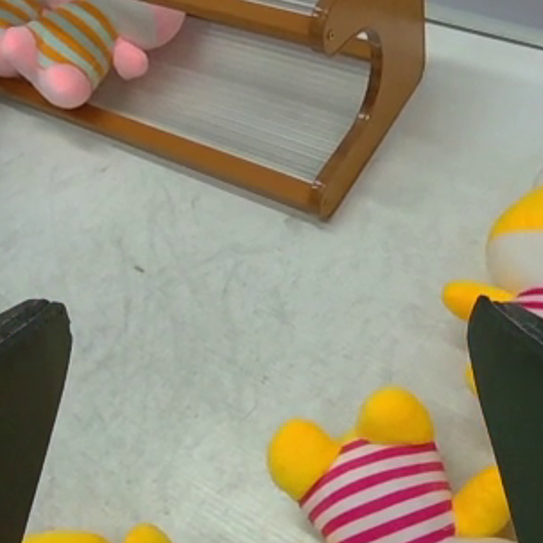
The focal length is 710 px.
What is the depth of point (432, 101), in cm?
61.6
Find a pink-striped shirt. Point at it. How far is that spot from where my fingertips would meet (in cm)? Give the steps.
Where the fingertips would meet: at (254, 305), depth ~ 14.9 cm
Pink-striped shirt: at (377, 506), depth ~ 36.3 cm
Ahead = object depth - fingertip depth = 36.3 - 14.9 = 21.4 cm
Right of the fingertips ~ 5.9 cm
Down from the fingertips ~ 13.1 cm
Straight-line distance = sqrt(ahead**2 + right**2 + down**2) = sqrt(21.4**2 + 5.9**2 + 13.1**2) = 25.8 cm
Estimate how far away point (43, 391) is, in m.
0.135
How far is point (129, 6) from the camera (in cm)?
64.4
